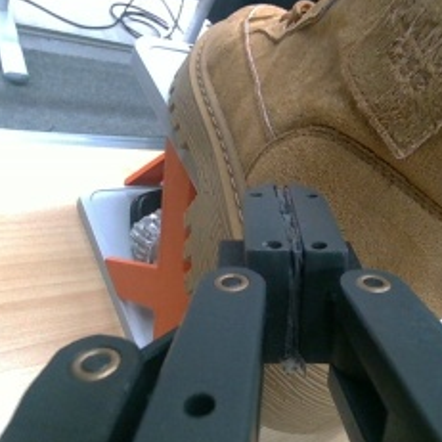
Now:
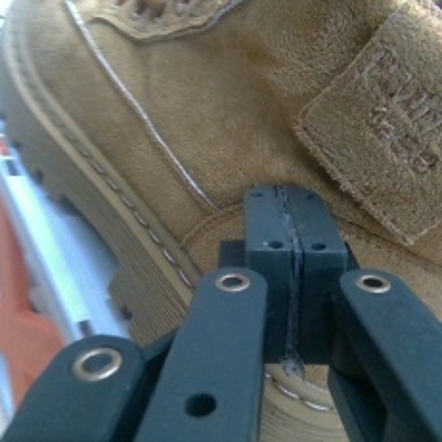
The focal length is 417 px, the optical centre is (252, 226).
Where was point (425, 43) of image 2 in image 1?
out of view
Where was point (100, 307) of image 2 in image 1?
hidden
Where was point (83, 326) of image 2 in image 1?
hidden
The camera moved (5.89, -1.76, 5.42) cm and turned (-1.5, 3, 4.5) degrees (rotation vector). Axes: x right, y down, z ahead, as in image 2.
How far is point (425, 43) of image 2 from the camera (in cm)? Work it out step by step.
Same point in image 1: out of view, so can't triangulate
Depth ≈ 9.3 cm
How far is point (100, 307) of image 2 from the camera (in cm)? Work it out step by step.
Same point in image 1: hidden, so can't triangulate
Depth ≈ 15.9 cm
